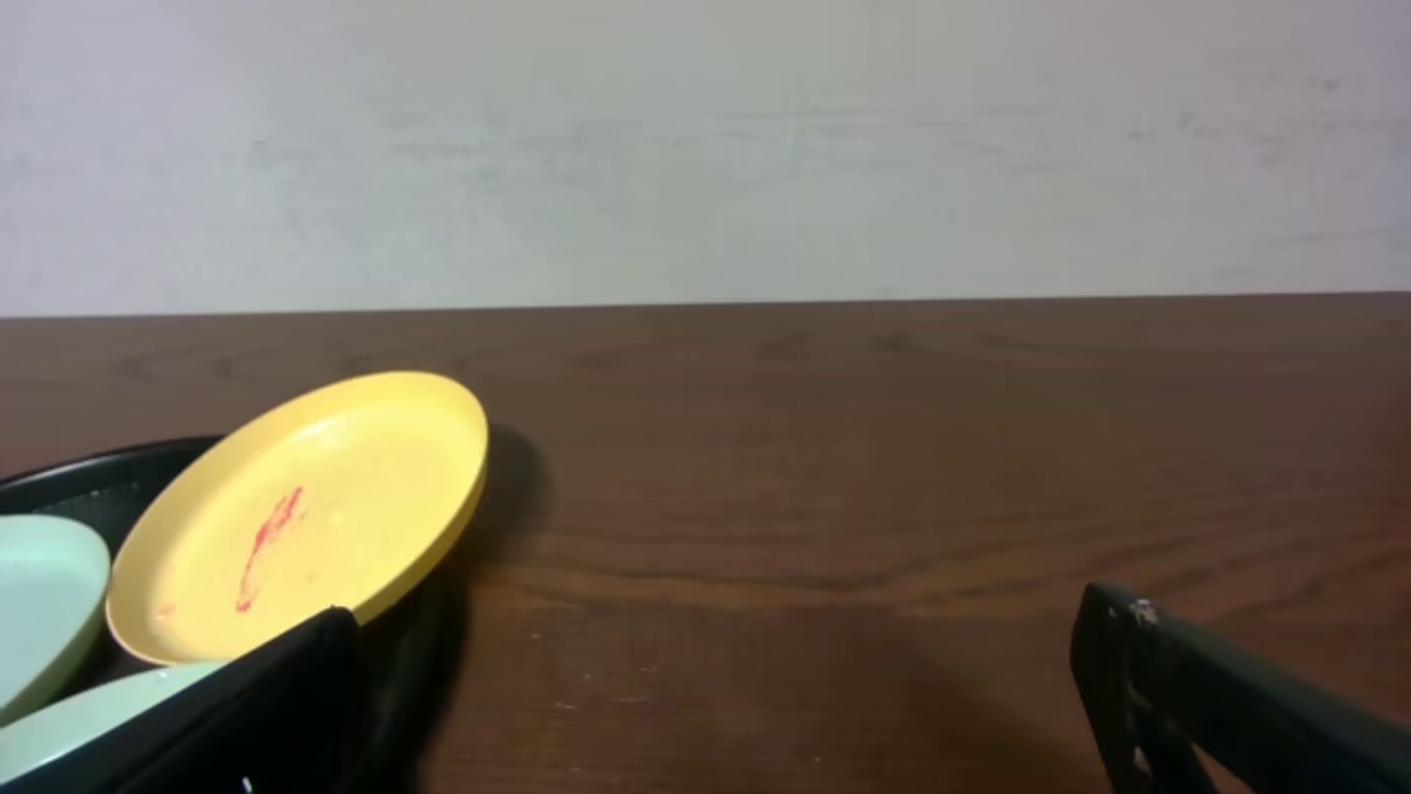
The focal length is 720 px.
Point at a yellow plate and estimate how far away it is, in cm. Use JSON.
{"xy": [305, 521], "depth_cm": 35.8}
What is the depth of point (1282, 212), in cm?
55.5
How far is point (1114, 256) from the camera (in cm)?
58.5
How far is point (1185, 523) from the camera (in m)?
0.360
